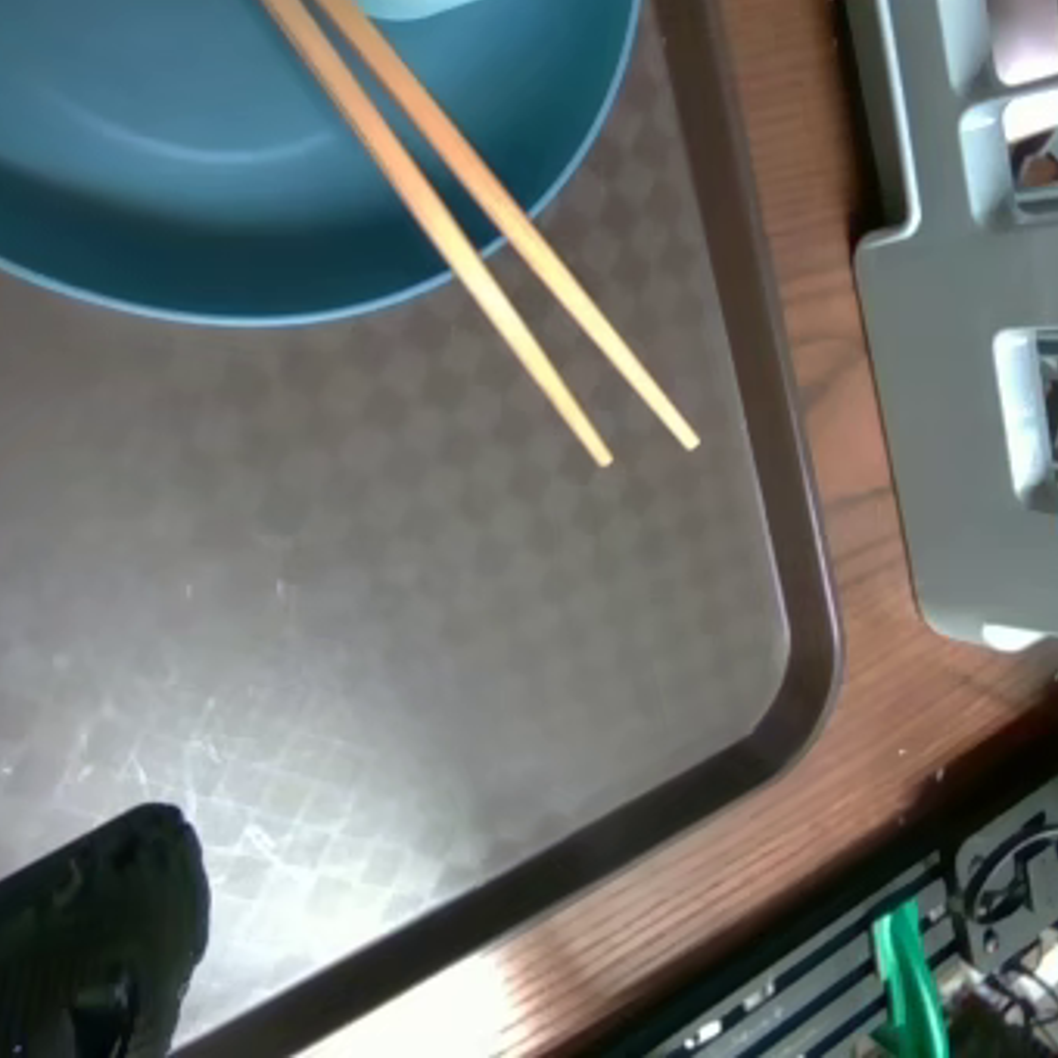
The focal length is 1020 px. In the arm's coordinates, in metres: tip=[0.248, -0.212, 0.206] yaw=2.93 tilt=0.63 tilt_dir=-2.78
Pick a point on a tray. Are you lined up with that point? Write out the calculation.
Tray: pixel (231, 574)
Going straight down, the gripper lands at: (250, 531)
Gap right in the picture ≈ -0.006 m
Gap up in the picture ≈ -0.011 m
Picture right, in the arm's axes = (cos(yaw), sin(yaw)) = (cos(2.93), sin(2.93)) = (-0.978, 0.210)
Picture up, in the arm's axes = (-sin(yaw), cos(yaw)) = (-0.210, -0.978)
Move = gap right × picture right + gap up × picture up = -0.006 × (-0.978, 0.210) + (-0.011) × (-0.210, -0.978) = (0.008, 0.009) m
New position = tip + move = (0.248, -0.212) + (0.008, 0.009) = (0.256, -0.203) m
Distance to move = √(0.008² + 0.009²) = 0.012 m
Lined up (within 0.02 m)? 0.012 < 0.02, so yes
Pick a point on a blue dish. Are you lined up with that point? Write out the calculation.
Blue dish: pixel (51, 88)
Going straight down, the gripper lands at: (250, 531)
Gap right in the picture ≈ -0.041 m
Gap up in the picture ≈ 0.110 m
Picture right, in the arm's axes = (cos(yaw), sin(yaw)) = (cos(2.93), sin(2.93)) = (-0.978, 0.210)
Picture up, in the arm's axes = (-sin(yaw), cos(yaw)) = (-0.210, -0.978)
Move = gap right × picture right + gap up × picture up = -0.041 × (-0.978, 0.210) + 0.110 × (-0.210, -0.978) = (0.017, -0.116) m
New position = tip + move = (0.248, -0.212) + (0.017, -0.116) = (0.265, -0.328) m
Distance to move = √(0.017² + (-0.116)²) = 0.117 m
Lined up (within 0.02 m)? 0.117 ≥ 0.02, so no
